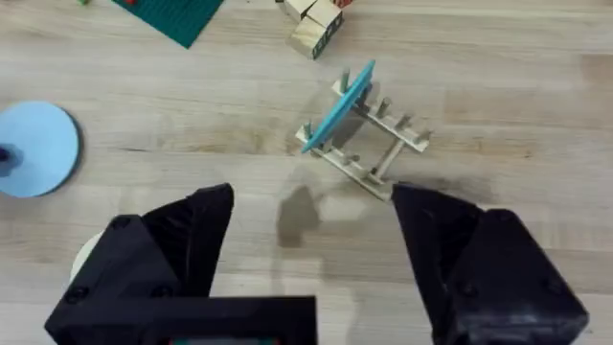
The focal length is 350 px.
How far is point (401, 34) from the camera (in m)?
0.425
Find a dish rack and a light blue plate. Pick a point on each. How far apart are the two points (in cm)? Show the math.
Dish rack: pixel (375, 144), depth ≈ 40.8 cm
Light blue plate: pixel (36, 149), depth ≈ 41.8 cm
Offset across the image ≈ 40.3 cm
Depth offset = 41.8 - 40.8 = 1.0 cm
Distance = √(offset across the image² + depth offset²) = √(40.3² + 1.0²) = 40.3 cm
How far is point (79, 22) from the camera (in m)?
0.441
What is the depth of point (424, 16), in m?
0.427
